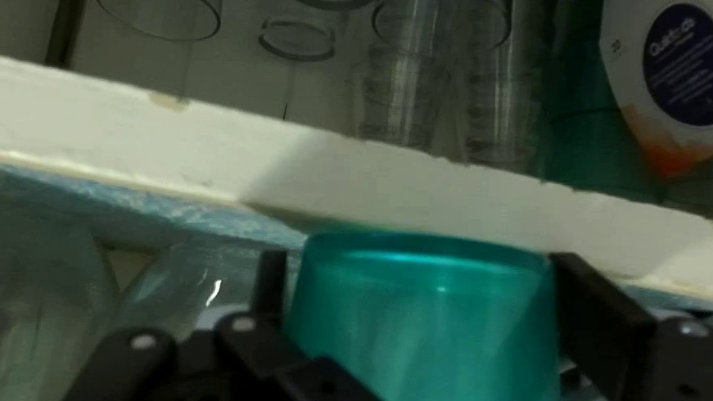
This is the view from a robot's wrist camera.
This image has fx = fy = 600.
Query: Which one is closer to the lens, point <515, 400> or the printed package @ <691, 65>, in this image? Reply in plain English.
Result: Point <515, 400>, I think.
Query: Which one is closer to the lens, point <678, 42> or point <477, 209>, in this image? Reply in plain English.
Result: Point <477, 209>, I think.
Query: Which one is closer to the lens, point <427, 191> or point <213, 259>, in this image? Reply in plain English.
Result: Point <427, 191>, I think.
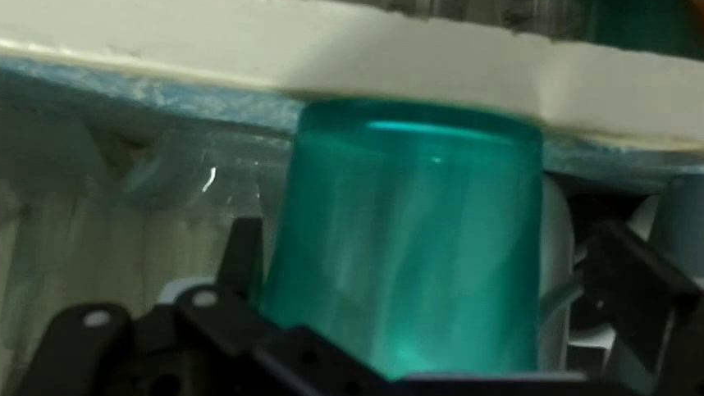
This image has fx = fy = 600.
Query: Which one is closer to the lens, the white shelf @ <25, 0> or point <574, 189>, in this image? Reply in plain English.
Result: The white shelf @ <25, 0>, I think.
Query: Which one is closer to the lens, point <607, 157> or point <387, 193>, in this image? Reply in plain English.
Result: Point <387, 193>, I think.
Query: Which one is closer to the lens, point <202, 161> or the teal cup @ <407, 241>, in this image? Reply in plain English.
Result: The teal cup @ <407, 241>, I think.
